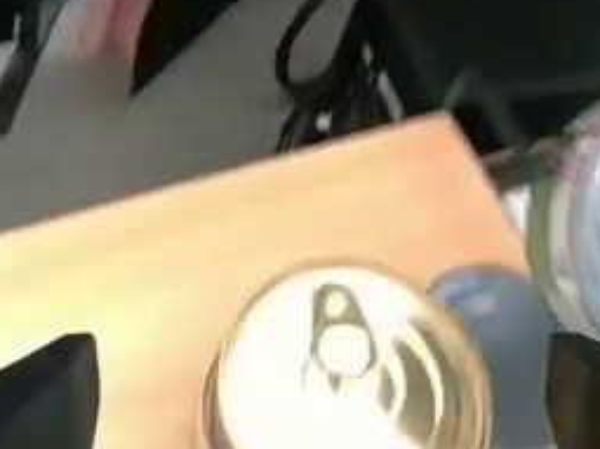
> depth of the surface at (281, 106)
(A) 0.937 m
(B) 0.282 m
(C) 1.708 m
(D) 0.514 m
C
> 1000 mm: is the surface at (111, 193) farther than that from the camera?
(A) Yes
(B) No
A
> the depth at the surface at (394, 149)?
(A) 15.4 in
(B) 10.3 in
A
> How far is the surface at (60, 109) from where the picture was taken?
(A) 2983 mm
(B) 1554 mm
B
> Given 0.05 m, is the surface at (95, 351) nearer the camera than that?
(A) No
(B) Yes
A
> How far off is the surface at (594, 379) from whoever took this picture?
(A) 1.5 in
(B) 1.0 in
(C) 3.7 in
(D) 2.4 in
C
